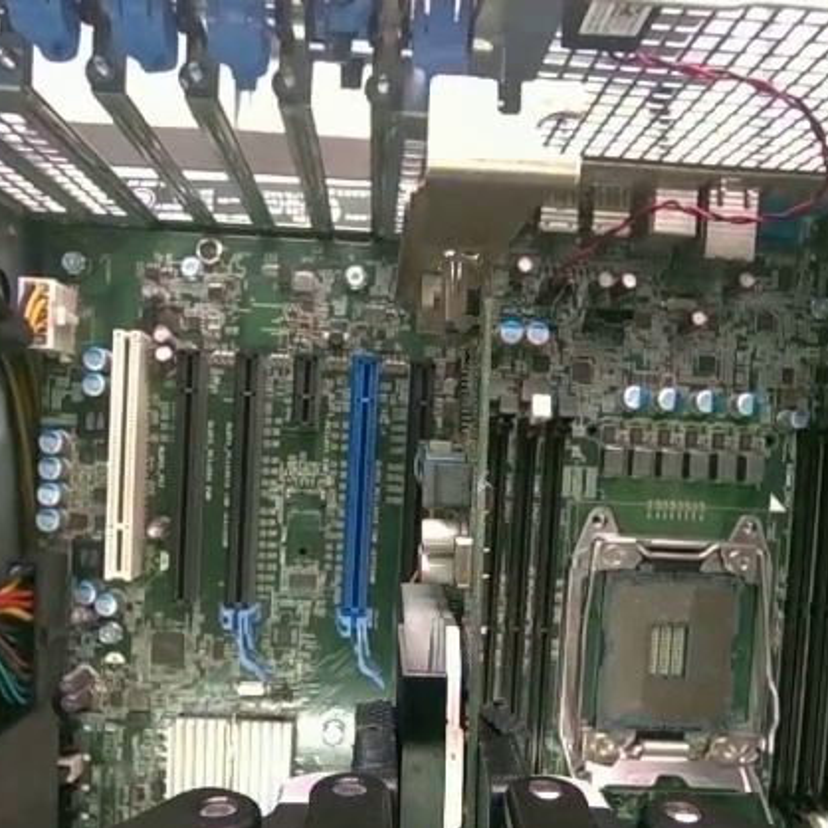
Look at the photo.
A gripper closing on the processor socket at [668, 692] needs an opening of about 0.078 metres.
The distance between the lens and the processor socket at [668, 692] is 0.286 metres.
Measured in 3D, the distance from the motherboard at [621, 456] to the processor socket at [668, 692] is 0.089 metres.
